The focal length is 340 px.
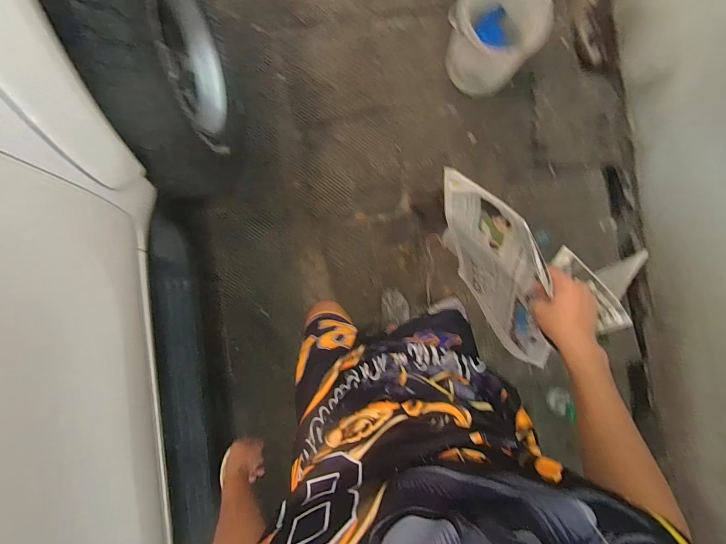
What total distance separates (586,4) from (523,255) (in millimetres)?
1489

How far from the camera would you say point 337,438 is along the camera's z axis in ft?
1.361

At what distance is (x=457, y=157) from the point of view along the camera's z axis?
1406 mm

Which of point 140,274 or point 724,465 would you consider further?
point 724,465

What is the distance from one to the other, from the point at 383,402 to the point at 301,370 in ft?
1.097

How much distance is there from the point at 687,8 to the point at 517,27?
0.480m

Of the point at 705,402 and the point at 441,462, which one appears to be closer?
the point at 441,462

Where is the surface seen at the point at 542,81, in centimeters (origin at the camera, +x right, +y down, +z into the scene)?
(71.3, -75.8, 136.1)

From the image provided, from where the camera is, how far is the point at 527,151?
1.461m

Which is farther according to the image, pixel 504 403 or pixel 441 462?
pixel 504 403

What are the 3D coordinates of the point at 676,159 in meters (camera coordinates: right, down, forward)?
(1.065, -0.383, 1.163)

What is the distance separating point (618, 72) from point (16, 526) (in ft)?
6.981

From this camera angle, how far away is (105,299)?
72.2cm

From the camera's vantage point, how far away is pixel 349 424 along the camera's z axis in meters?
0.416

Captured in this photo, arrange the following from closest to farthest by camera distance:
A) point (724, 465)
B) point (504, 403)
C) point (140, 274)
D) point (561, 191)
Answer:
point (504, 403)
point (140, 274)
point (724, 465)
point (561, 191)

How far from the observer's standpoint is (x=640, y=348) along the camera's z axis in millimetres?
1352

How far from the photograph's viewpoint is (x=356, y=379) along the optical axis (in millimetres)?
550

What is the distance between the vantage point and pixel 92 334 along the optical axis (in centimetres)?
70.0

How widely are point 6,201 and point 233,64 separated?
3.580 ft

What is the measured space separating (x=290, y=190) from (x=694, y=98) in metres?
1.417

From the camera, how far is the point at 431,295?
1.401 metres

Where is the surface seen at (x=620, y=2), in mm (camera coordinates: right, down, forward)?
(978, -1022, 1298)

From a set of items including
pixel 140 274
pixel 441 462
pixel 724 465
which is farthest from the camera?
pixel 724 465
